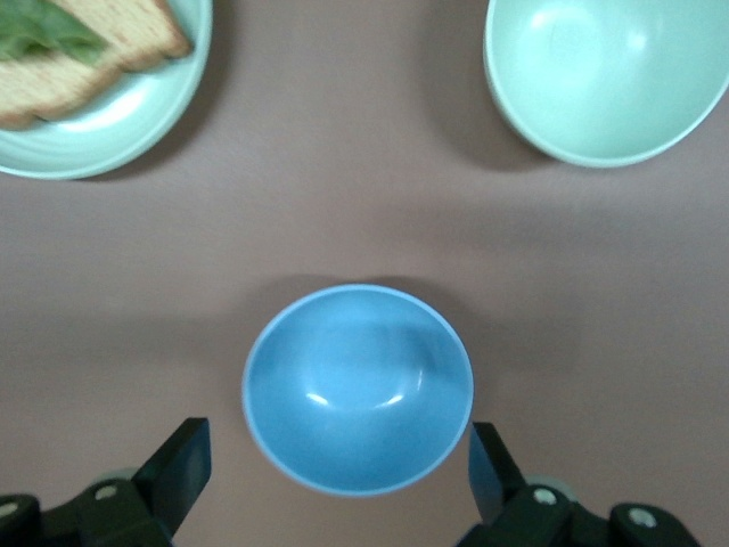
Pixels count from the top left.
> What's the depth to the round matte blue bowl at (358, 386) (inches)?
12.2
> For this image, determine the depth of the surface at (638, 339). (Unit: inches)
12.5
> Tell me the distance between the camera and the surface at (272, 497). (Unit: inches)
13.2
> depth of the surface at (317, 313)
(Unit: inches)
11.1
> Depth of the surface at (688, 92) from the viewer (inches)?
9.7
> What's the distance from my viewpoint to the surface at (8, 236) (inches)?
11.4
